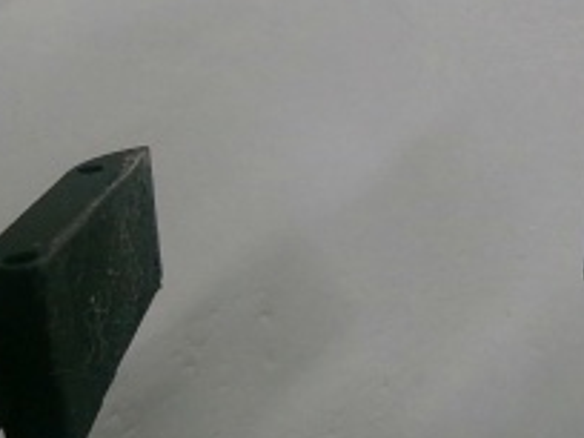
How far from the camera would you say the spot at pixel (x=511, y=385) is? Approximately 137mm.
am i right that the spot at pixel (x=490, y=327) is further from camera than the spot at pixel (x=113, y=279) Yes.
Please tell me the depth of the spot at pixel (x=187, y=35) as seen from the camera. Approximately 167mm.
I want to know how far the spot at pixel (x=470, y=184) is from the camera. Approximately 156mm.
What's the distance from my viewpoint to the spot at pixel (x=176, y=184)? Approximately 150mm.
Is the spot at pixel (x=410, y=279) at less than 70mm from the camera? No.
